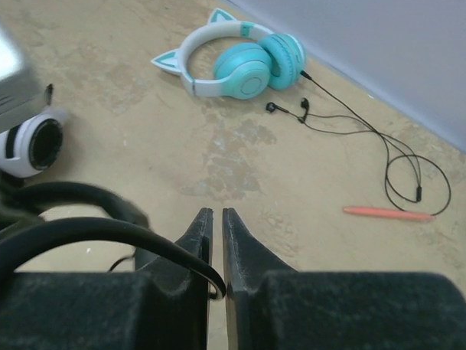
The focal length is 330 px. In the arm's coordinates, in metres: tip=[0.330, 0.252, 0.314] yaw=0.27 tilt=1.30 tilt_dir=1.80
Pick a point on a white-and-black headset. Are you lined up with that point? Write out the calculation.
White-and-black headset: at (29, 144)
Where the gripper would land, going straight down: (189, 283)
Offset right in the picture ~ -0.190 m
Offset up in the picture ~ 0.141 m
Picture right, in the arm's axes = (cos(yaw), sin(yaw)) = (cos(0.27), sin(0.27)) = (0.964, 0.267)
Picture up, in the arm's axes = (-sin(yaw), cos(yaw)) = (-0.267, 0.964)
Move = offset right * picture right + offset up * picture up = -0.190 * (0.964, 0.267) + 0.141 * (-0.267, 0.964) = (-0.221, 0.085) m
Goal = tip + move = (0.330, 0.252) + (-0.221, 0.085) = (0.109, 0.337) m
Length of the move = sqrt((-0.221)**2 + 0.085**2) = 0.237 m
Lined up (within 0.02 m)? 0.237 >= 0.02, so no
